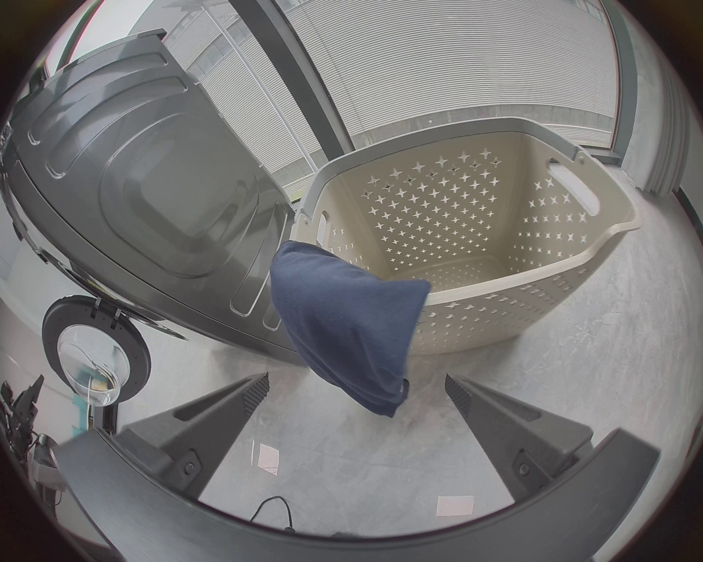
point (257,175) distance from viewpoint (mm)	374
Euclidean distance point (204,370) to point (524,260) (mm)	1140
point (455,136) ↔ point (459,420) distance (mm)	512
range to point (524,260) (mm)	309
